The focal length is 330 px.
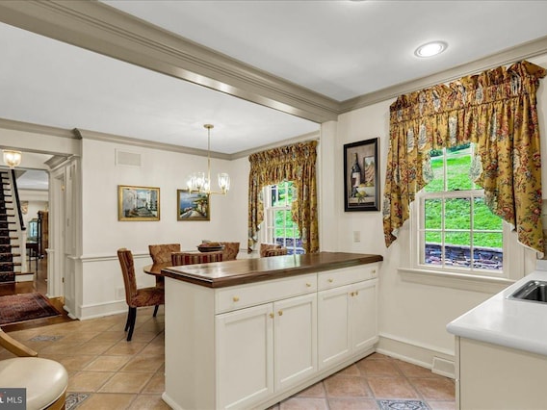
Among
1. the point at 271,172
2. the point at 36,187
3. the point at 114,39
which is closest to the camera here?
the point at 114,39

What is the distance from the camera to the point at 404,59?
105 inches

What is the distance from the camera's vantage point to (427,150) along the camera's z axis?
2.93 m

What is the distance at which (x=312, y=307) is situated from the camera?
101 inches

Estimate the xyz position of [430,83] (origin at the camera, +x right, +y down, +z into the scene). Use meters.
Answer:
(1.41, -1.09, 2.98)

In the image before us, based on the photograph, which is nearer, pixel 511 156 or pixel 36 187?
pixel 511 156

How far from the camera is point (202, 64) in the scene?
97.2 inches

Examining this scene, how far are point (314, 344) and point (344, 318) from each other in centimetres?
43

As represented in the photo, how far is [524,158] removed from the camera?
94.4 inches

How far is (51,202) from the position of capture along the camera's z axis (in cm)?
557

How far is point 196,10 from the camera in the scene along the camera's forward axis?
199cm

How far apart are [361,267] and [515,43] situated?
6.94 ft

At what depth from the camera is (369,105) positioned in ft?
11.2

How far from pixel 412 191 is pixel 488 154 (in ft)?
2.11

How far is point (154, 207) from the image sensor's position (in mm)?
5212

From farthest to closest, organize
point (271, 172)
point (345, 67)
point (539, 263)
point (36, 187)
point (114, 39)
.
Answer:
point (36, 187)
point (271, 172)
point (345, 67)
point (539, 263)
point (114, 39)

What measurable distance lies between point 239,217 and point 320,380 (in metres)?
3.69

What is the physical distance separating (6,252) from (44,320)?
4583mm

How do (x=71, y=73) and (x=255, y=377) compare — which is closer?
(x=255, y=377)

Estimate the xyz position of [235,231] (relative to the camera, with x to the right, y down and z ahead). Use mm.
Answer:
(-711, 493, 6101)

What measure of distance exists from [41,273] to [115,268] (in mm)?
5509

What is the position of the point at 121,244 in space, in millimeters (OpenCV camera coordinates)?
(-2261, 596, 4858)
